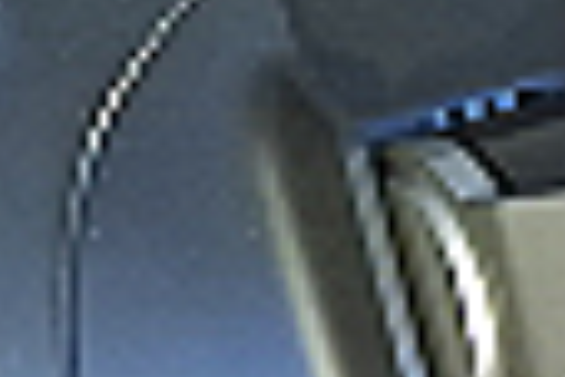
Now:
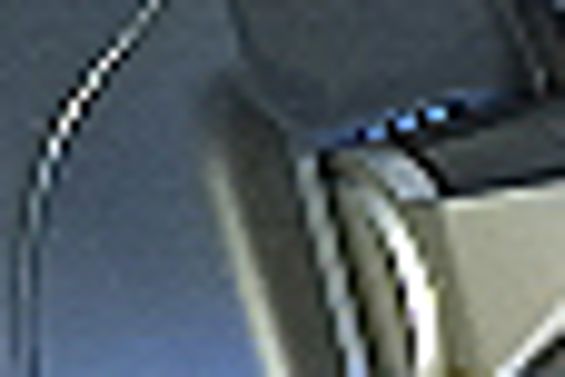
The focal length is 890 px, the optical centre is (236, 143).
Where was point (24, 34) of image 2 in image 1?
[64, 24]
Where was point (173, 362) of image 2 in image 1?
[218, 363]
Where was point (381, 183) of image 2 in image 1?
[437, 181]
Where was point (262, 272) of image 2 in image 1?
[311, 272]
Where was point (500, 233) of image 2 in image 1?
[564, 237]
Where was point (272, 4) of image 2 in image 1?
out of view
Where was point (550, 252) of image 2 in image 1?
out of view
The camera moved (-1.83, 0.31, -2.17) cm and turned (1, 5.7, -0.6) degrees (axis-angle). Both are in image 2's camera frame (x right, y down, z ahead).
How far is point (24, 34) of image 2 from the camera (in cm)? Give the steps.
Match in image 1: (64, 24)
Lens distortion: small
Without the rotation = (64, 24) rotated by (-1, -5.7, 0.6) degrees = (-28, 35)
Shift in x = -28 - 24 = -52 px
Pixels from centre = -28 - 236 = -264 px
Depth = (focal length × move right - pixels from centre × move ahead) / shift = (890 × (-1.83) - (-264) × (-2.17)) / (-52) = (-1628.7 - 572.88) / (-52) = -2201.58 / (-52) = 42.3 cm
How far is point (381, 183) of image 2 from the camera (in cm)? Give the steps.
Match in image 1: (437, 181)
Lens distortion: small
Without the rotation = (437, 181) rotated by (-1, -5.7, 0.6) degrees = (345, 197)
Shift in x = 345 - 381 = -36 px
Pixels from centre = 345 - 236 = 109 px
Depth = (focal length × move right - pixels from centre × move ahead) / shift = (890 × (-1.83) - 109 × (-2.17)) / (-36) = (-1628.7 - (-236.53)) / (-36) = -1392.17 / (-36) = 38.7 cm
